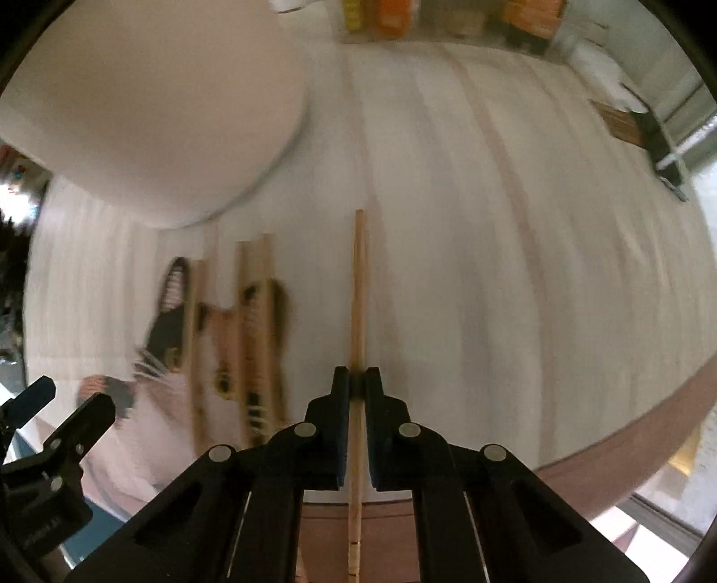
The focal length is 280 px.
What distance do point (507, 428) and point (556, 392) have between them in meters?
0.033

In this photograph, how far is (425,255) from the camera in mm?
125

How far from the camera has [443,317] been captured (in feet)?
0.399

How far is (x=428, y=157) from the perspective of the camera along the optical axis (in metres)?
0.130

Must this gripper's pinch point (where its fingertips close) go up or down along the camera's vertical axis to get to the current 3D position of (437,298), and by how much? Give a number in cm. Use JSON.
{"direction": "up", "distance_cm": 3.9}

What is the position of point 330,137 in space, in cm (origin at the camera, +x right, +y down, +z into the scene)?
(-1.7, -9.7, 13.7)

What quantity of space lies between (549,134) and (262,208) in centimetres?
18.9

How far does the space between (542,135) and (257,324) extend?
20.8 cm

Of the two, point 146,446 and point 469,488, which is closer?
point 469,488

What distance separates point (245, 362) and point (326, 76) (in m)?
0.194

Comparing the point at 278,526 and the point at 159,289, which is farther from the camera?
the point at 159,289

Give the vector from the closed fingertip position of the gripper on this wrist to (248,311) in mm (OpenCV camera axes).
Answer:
(-57, -33, 1)

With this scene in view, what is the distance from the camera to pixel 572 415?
108mm

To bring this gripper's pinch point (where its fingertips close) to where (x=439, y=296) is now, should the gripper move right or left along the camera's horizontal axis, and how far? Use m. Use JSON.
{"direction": "right", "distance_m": 0.036}

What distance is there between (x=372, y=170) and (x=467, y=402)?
12.5 cm

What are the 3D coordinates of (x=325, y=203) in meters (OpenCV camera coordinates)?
(-0.017, -0.051, 0.133)

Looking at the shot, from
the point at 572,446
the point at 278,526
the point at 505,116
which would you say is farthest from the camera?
the point at 505,116

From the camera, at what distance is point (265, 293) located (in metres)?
0.130

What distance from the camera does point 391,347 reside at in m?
0.122

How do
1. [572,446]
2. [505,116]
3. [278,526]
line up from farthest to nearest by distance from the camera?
[505,116] → [572,446] → [278,526]

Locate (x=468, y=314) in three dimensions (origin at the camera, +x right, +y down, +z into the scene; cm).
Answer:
(5.0, 0.5, 12.1)

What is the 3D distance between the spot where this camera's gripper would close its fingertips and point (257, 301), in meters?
0.065

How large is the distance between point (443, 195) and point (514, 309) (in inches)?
2.63

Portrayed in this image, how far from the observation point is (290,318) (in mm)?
129

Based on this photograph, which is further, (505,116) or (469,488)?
(505,116)

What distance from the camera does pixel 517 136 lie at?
12.6 cm

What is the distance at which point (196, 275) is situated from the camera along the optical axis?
0.452ft
